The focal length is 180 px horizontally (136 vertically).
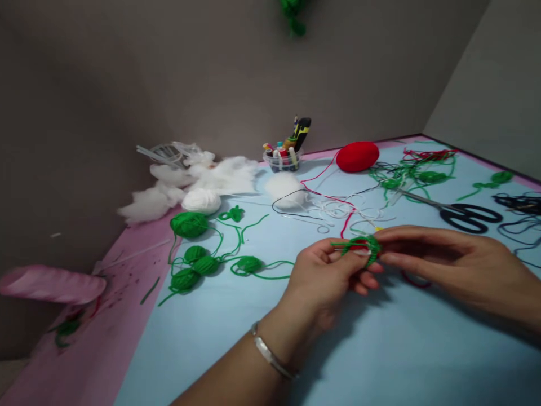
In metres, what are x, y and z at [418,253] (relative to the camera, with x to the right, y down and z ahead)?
(0.160, 0.074, 0.207)

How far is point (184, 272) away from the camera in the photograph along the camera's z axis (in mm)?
255

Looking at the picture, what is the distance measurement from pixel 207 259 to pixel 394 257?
237 mm

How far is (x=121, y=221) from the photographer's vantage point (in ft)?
1.230

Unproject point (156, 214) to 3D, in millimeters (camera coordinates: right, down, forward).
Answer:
(-264, 34, 388)

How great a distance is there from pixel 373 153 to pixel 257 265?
0.373 meters

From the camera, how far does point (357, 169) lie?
1.349ft

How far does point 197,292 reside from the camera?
0.822 feet

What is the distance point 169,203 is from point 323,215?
1.099 feet

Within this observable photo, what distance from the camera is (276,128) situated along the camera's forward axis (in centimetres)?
99.0

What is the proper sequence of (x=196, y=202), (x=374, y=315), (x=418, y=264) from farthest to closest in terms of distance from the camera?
(x=196, y=202) → (x=374, y=315) → (x=418, y=264)

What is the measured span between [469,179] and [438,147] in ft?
0.525

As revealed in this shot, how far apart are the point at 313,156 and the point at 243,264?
422 mm

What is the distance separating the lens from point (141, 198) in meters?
0.365

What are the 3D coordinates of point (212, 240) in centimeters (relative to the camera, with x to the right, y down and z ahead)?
(-11.0, 9.4, 32.4)

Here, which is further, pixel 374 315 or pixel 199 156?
pixel 199 156

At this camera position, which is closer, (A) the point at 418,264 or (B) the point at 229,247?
(A) the point at 418,264

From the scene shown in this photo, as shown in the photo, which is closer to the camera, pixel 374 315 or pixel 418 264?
pixel 418 264

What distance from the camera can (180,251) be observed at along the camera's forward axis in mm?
315

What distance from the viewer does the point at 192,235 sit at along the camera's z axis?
31.4 cm

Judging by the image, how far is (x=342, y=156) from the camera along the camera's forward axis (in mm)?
416

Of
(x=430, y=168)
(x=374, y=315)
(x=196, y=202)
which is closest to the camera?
(x=374, y=315)

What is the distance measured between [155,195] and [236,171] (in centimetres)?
20.3
